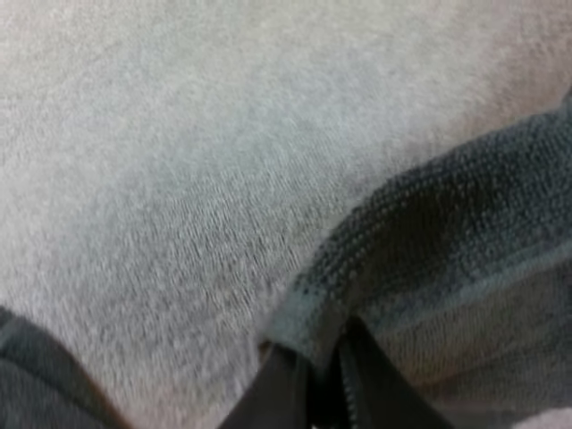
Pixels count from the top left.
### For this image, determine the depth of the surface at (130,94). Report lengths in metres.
About 0.351 metres

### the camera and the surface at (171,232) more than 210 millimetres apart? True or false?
True

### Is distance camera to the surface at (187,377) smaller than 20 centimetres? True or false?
False

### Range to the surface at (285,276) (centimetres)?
About 32.3 centimetres

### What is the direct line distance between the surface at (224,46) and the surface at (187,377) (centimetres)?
About 20.6 centimetres

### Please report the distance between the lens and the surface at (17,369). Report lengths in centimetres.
About 29.6 centimetres

